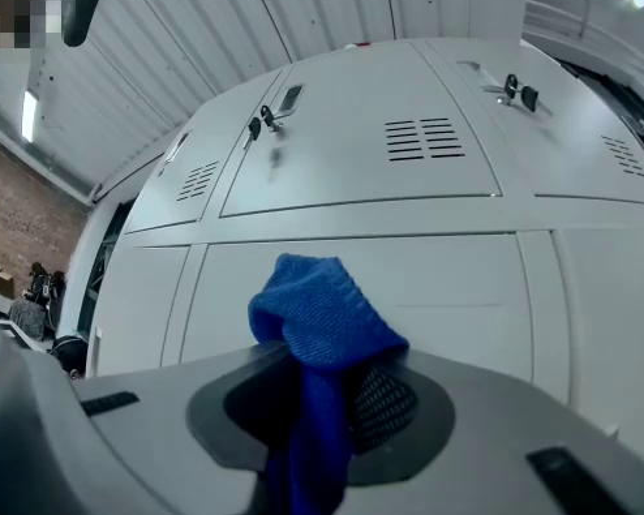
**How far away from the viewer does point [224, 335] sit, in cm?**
That's 14.3 cm.

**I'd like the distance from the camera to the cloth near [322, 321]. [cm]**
Looks like 7.9 cm.

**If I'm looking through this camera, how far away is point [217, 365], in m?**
It's about 0.066 m away.

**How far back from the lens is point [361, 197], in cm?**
15.0 cm.

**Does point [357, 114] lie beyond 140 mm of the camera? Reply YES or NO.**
YES

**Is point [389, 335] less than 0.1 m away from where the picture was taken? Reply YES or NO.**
YES

